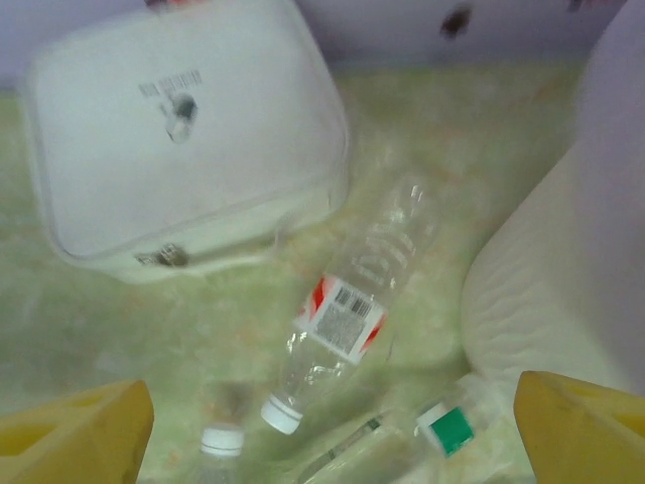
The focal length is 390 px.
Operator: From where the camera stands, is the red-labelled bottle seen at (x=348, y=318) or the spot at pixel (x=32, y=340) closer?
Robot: the red-labelled bottle seen at (x=348, y=318)
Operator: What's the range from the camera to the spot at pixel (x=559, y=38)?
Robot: 45.3 centimeters
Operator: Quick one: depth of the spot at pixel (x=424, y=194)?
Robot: 39.5 centimeters
